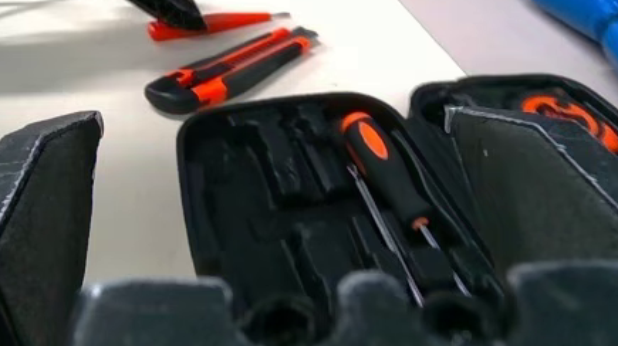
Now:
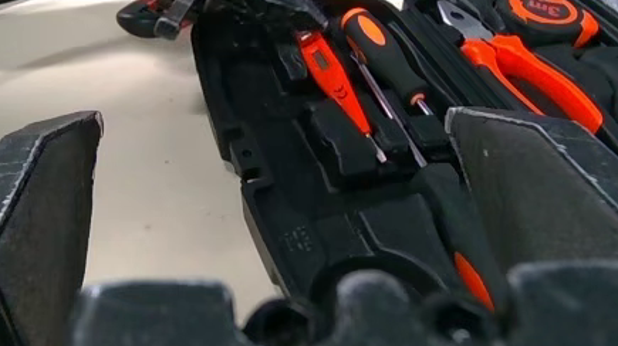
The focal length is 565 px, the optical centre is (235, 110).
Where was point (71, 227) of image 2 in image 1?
on the gripper
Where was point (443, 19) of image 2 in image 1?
hidden
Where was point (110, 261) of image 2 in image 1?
out of view
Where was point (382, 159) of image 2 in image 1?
hidden
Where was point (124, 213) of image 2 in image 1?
hidden
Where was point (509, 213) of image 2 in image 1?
on the gripper
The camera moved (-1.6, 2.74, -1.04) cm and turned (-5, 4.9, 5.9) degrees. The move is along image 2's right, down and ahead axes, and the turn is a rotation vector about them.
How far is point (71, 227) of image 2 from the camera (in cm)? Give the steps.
Match in image 1: it moves with the camera, so can't triangulate
Depth: about 8.2 cm
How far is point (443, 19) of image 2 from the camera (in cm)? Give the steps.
Match in image 1: hidden, so can't triangulate
Depth: about 37.6 cm
